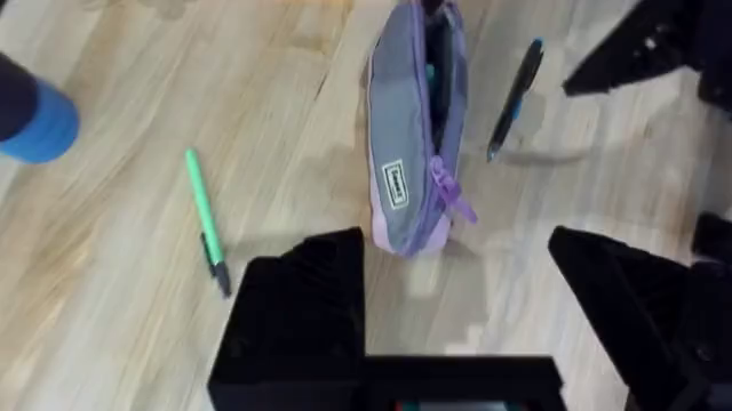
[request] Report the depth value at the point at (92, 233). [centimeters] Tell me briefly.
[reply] Somewhere near 38.1 centimeters.
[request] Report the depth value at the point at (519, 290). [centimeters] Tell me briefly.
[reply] Somewhere near 40.3 centimeters.
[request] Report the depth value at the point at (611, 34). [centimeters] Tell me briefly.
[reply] Somewhere near 23.3 centimeters.
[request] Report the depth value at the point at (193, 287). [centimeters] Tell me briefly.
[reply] Somewhere near 38.1 centimeters.
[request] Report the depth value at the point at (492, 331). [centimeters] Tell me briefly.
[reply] Somewhere near 39.5 centimeters.
